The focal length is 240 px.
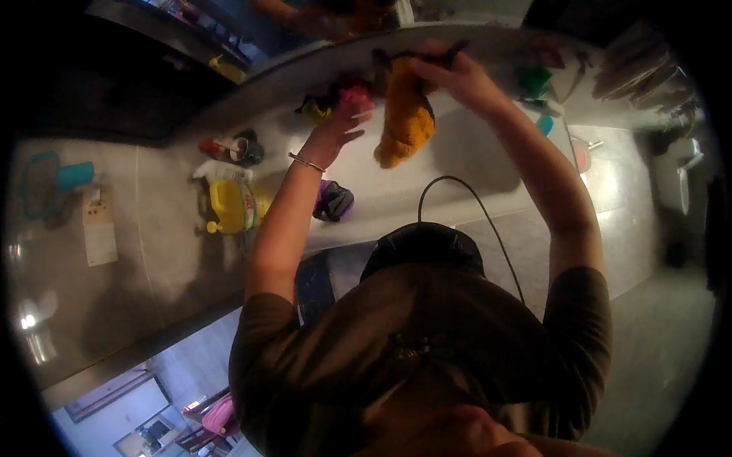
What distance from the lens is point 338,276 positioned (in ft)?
4.87

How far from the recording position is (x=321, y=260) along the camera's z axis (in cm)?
149.8

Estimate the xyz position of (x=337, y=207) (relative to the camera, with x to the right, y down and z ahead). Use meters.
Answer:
(-0.083, -0.086, 0.696)

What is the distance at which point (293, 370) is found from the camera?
0.19 metres

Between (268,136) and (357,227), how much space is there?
43.7cm

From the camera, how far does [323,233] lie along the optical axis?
27.34 inches

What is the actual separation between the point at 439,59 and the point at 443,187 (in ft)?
1.67

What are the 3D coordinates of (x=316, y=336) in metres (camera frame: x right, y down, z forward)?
(-0.053, 0.109, 0.235)

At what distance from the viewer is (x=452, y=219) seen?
0.61 m

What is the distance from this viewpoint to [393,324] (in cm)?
25.0

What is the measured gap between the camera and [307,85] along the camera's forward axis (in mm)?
551

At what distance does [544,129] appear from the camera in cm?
49.9

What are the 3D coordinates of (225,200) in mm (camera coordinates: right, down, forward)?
(-365, -94, 532)

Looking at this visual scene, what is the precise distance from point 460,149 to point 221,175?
0.75 m

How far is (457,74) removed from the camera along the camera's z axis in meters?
0.20
